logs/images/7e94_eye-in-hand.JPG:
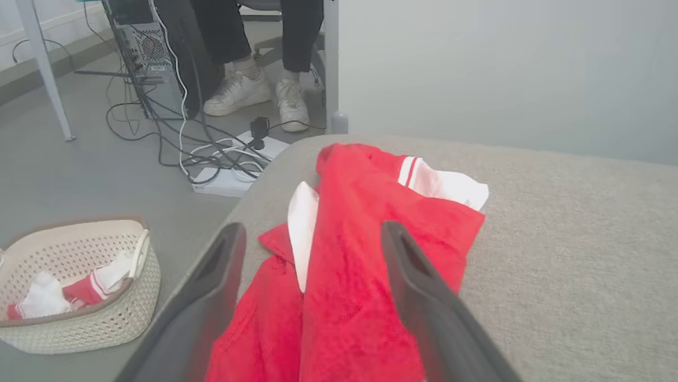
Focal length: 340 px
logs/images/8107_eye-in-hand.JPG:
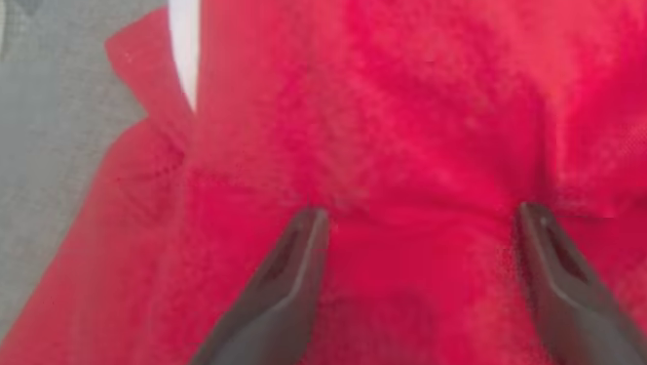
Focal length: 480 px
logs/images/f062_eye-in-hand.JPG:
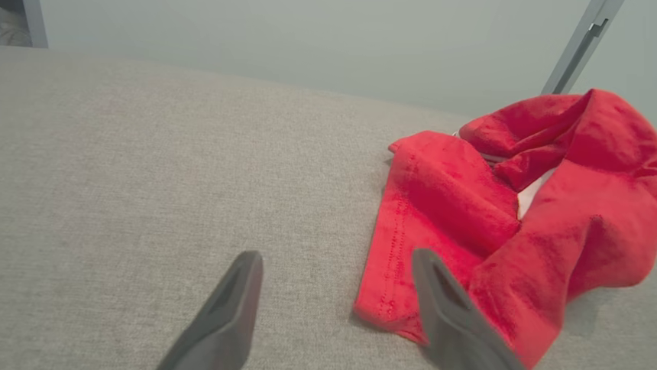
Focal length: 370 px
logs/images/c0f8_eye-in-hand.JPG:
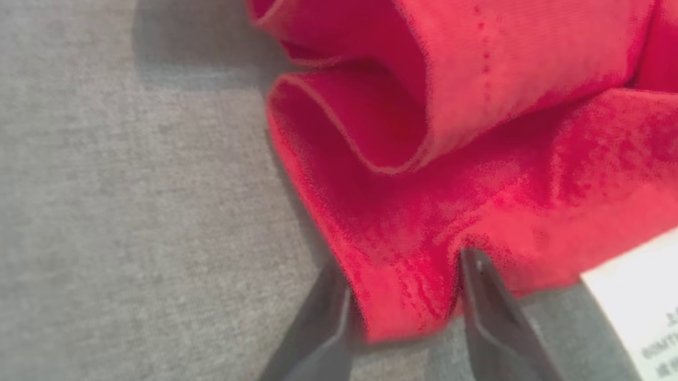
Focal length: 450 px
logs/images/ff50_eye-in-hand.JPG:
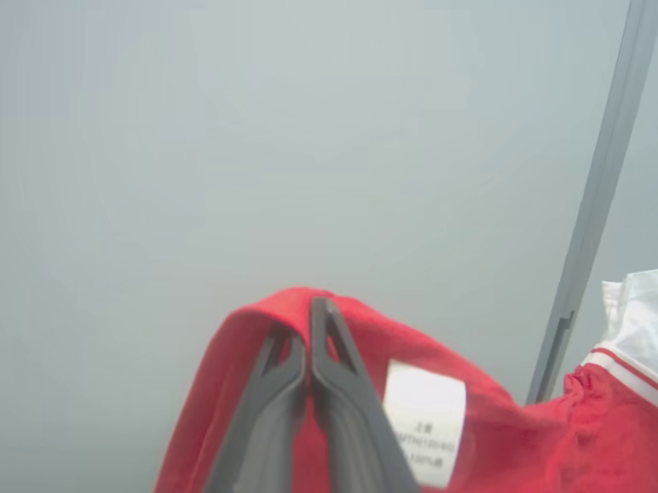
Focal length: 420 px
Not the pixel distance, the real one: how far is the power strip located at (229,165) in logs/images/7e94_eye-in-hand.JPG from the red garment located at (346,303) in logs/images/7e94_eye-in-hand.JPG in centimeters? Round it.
96 centimetres.
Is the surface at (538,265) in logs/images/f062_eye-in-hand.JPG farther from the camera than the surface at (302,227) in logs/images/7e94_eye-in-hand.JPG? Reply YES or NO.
NO.
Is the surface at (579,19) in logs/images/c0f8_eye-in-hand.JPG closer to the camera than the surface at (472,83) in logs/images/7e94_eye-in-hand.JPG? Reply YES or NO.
YES.
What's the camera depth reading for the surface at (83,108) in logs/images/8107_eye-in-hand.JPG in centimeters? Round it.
16 centimetres.
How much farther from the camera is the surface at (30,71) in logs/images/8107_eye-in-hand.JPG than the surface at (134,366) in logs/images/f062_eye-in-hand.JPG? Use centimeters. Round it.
3 centimetres.
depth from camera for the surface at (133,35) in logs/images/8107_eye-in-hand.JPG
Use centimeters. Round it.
17 centimetres.
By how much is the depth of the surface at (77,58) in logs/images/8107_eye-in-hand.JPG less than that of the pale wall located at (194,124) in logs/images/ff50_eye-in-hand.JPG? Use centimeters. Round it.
24 centimetres.
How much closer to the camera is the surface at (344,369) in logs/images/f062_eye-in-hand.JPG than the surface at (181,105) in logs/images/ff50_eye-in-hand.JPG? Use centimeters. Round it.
25 centimetres.
